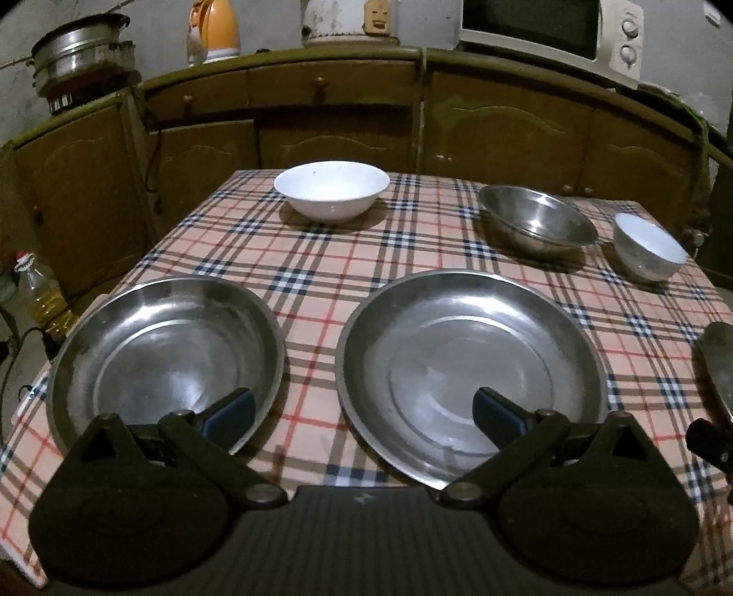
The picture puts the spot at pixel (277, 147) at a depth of 28.8 inches.
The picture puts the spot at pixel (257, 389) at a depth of 9.2 inches.
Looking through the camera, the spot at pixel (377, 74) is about 22.4 inches away.
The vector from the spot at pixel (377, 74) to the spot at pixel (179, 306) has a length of 23.1 inches.
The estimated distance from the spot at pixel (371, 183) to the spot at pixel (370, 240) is 3.9 inches.
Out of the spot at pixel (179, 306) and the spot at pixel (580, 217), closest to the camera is the spot at pixel (179, 306).
